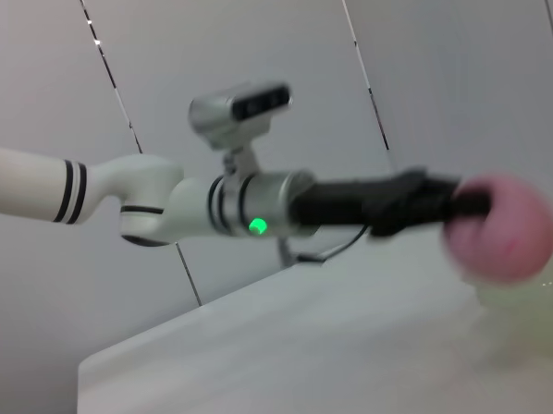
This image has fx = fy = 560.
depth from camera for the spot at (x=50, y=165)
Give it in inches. 21.2 inches
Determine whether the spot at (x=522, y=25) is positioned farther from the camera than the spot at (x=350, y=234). no
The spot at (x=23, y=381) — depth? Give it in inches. 32.1 inches
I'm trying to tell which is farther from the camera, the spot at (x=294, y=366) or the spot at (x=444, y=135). the spot at (x=444, y=135)
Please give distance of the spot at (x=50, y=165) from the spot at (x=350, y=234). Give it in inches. 22.1 inches
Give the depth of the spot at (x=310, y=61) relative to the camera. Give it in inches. 35.7 inches
